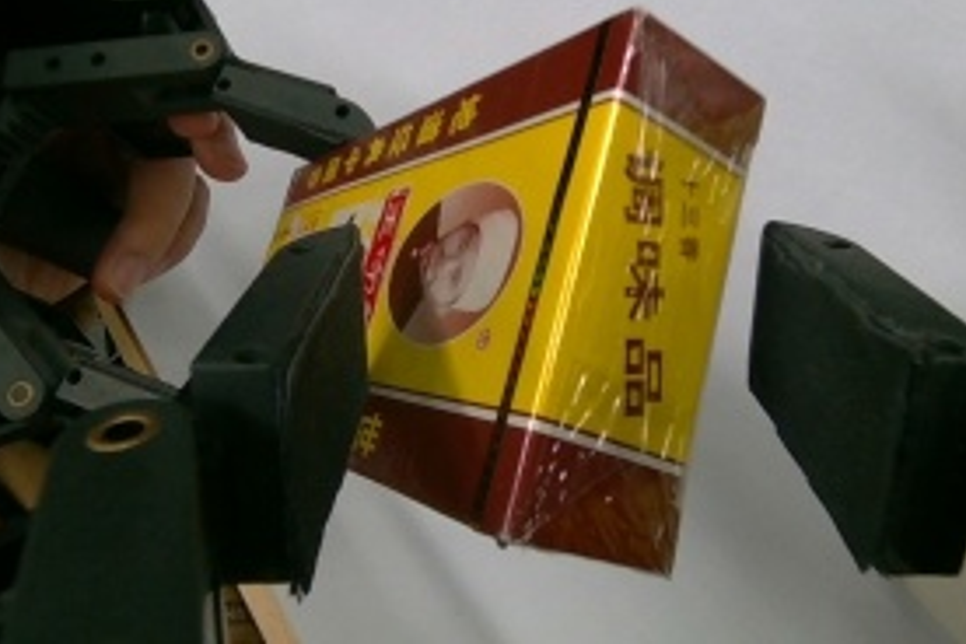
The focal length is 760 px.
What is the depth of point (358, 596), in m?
0.256
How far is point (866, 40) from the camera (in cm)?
31.8
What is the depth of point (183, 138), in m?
0.203
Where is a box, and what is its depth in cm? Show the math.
Location: (540, 197)
Edge pixels: (449, 516), (543, 49)
Size in the image = √((543 − 449)² + (516 − 49)²) = 476 px
Physical size ≈ 6.5 cm
Depth = focal length × physical size / size in the image = 760 × 6.5 / 476 = 10.4 cm
